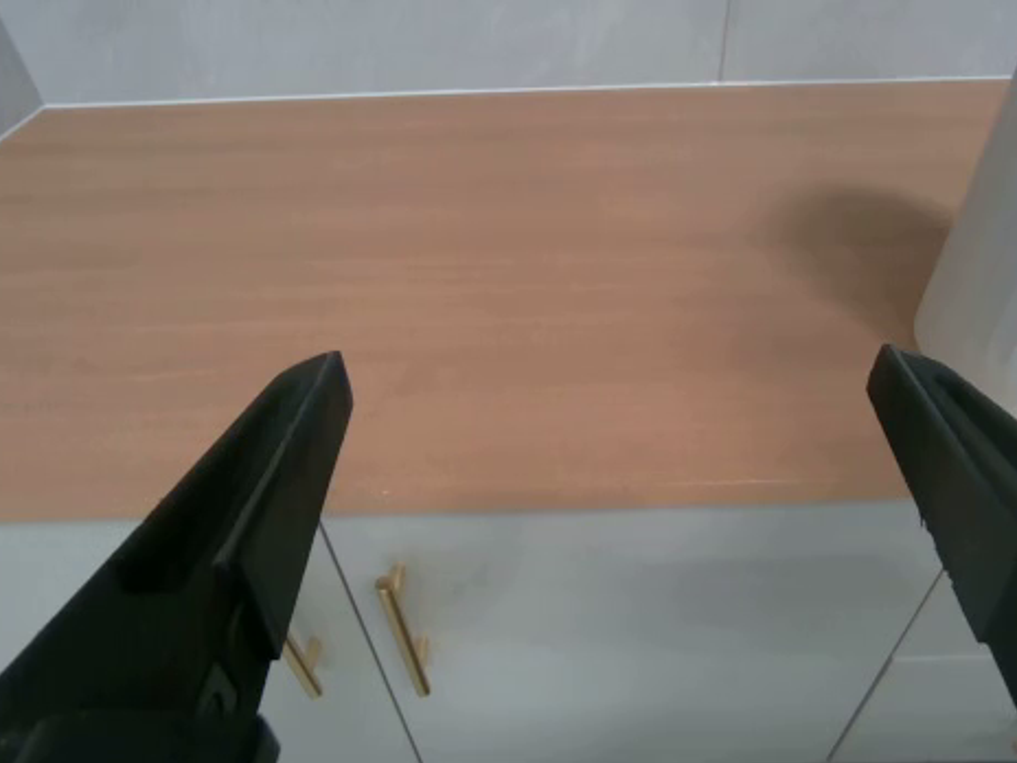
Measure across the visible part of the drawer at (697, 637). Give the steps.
Real size ≈ 40.0 cm
Edges: (374, 646), (900, 632)
Apparent size = sqrt((900 - 374)^2 + (646 - 632)^2) = 526 px
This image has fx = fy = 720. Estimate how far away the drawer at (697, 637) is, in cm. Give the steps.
Depth = focal length * real size / apparent size = 720 * 40.0 / 526 = 54.8 cm
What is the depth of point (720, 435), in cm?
41.7
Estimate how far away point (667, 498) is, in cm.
39.1
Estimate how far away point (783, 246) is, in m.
0.578
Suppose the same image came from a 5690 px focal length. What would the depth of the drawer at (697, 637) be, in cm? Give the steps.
Depth = focal length * real size / apparent size = 5690 * 40.0 / 526 = 432.7 cm
